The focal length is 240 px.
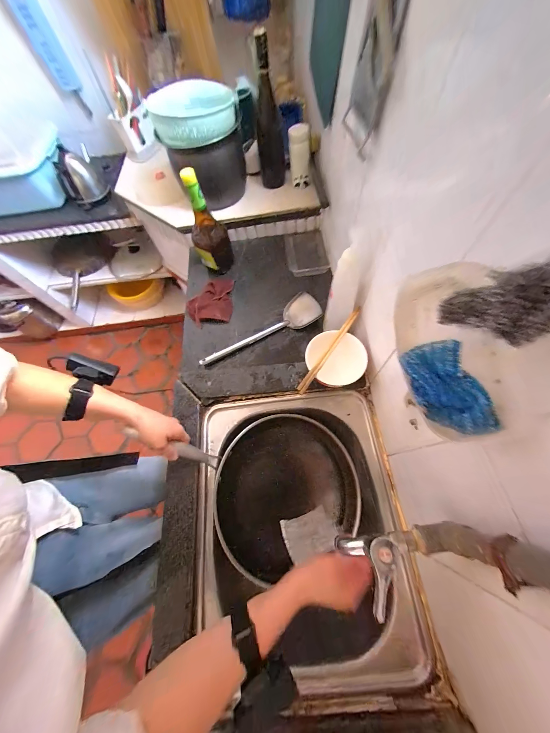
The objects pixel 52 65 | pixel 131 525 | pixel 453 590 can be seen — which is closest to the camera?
pixel 131 525

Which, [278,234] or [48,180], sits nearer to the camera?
[278,234]

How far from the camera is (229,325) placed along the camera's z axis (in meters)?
0.688

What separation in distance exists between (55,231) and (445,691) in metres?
1.624

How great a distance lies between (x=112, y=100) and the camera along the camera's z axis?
868 mm

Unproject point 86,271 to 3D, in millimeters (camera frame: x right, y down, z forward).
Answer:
(-985, -497, 1261)

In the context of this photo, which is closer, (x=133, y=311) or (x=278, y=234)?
(x=278, y=234)

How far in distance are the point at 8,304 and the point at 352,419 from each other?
187.4 centimetres

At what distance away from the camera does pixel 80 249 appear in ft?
3.852

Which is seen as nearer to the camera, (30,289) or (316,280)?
(316,280)

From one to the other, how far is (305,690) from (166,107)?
1.366 metres

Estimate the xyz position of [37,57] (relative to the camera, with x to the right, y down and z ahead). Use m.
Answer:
(-0.758, -0.989, 0.772)

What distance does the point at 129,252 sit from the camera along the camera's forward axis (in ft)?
4.092

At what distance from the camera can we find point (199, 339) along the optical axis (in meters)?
0.674

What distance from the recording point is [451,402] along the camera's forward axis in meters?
0.205

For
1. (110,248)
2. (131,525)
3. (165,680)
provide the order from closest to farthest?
(165,680) → (131,525) → (110,248)

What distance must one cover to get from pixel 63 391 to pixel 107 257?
46.59 inches

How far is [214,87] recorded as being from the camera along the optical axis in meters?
0.665

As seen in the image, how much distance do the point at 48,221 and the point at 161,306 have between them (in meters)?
0.602

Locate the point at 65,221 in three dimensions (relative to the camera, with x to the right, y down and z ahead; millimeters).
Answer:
(-831, -573, 956)

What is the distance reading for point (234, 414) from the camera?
0.717 m

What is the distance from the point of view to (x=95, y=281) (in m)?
1.291

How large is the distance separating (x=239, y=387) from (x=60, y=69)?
1223mm
